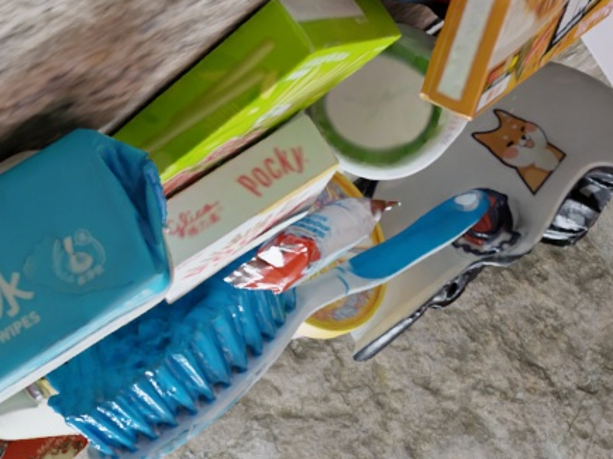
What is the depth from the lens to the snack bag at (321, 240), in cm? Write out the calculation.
Opposite edges: (243, 288), (375, 199)
Physical size across the view ≈ 7.6 cm
Size in pixels = √((375 − 243)² + (288 − 199)²) = 159 px
Focal length ≈ 1290 px
Depth = focal length × physical size / size in pixels = 1290 × 7.6 / 159 = 61.7 cm
